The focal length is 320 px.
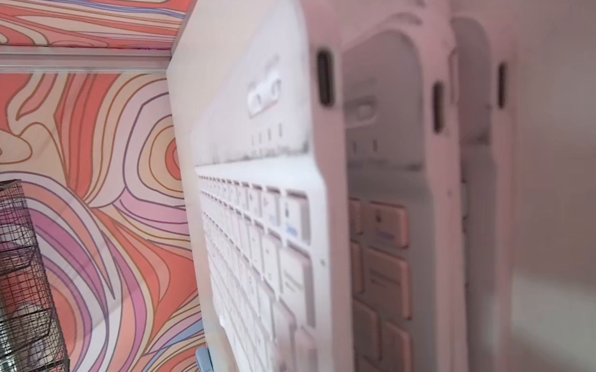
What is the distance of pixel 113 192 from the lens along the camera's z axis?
64.8 cm

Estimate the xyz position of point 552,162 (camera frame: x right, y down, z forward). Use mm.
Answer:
(53, -4, 69)

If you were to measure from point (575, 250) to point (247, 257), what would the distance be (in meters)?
0.10

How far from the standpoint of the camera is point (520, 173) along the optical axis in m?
0.07

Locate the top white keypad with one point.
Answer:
(286, 227)

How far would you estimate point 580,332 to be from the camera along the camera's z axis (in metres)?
0.07

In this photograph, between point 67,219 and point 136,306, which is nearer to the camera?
point 67,219

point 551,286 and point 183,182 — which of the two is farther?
point 183,182

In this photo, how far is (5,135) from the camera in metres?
0.57

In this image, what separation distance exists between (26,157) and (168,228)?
0.897 feet

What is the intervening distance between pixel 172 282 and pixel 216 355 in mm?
211

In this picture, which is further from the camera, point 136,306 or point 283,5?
point 136,306

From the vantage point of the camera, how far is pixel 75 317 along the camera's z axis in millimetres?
638

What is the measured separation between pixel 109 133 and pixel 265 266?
65.0 cm

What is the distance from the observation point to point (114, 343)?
0.67 meters

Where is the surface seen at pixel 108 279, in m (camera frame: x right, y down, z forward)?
(-0.397, 0.185, 0.659)

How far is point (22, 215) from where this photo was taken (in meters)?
0.58

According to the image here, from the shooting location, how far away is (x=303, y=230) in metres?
0.07
